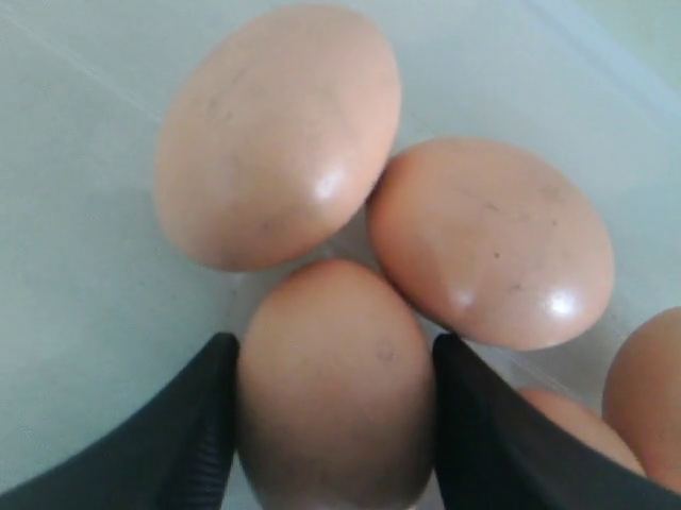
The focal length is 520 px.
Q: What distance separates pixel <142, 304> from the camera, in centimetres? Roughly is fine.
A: Its depth is about 13cm.
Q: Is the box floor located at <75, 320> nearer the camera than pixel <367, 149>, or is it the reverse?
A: The closer one is pixel <367, 149>.
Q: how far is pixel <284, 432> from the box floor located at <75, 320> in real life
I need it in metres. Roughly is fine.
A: That's roughly 0.06m.
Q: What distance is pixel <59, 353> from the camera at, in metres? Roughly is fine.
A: 0.12m from the camera.
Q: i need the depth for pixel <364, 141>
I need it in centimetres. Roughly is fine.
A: I'd say 10cm.
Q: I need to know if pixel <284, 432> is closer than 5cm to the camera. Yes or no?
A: no
